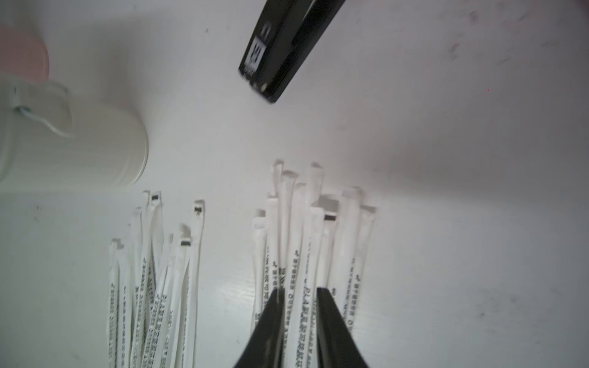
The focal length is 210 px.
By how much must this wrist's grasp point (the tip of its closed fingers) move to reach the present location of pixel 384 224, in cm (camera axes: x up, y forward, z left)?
(1.7, 8.1, -7.4)

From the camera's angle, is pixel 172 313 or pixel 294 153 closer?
pixel 294 153

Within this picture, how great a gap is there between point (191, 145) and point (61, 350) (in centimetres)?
32.2

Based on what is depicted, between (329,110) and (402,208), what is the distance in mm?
102

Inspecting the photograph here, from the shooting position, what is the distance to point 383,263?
176 millimetres

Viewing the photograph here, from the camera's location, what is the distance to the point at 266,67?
16.7 cm

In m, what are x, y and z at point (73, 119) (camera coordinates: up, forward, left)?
(0.049, 0.172, 0.187)

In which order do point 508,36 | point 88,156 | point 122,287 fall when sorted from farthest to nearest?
point 122,287 > point 88,156 > point 508,36

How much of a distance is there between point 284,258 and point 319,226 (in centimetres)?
4.5

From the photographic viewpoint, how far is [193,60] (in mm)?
226

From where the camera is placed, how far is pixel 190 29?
22.8 centimetres

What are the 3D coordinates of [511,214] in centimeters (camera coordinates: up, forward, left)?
(-2.2, 15.4, -16.1)

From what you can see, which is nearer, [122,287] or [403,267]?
[403,267]

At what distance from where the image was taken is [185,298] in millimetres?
226

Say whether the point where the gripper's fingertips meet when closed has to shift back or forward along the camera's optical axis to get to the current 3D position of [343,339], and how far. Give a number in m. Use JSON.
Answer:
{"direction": "back", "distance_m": 0.029}

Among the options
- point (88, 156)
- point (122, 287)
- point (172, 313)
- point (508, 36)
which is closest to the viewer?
point (508, 36)

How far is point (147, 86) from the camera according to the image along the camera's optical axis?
0.242m

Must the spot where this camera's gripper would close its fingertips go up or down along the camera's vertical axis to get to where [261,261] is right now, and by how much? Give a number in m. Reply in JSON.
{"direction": "down", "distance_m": 0.022}

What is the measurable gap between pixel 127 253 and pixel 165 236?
0.058 m

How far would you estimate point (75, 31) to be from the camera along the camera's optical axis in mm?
273

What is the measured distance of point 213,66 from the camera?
220mm

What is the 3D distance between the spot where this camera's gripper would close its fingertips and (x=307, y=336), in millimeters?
125

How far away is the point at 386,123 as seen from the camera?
17.6 centimetres

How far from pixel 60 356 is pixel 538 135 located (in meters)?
0.565

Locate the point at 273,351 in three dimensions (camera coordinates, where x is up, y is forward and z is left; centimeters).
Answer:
(-5.0, 6.5, 0.7)

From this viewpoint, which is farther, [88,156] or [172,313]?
[172,313]

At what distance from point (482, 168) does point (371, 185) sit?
0.268ft
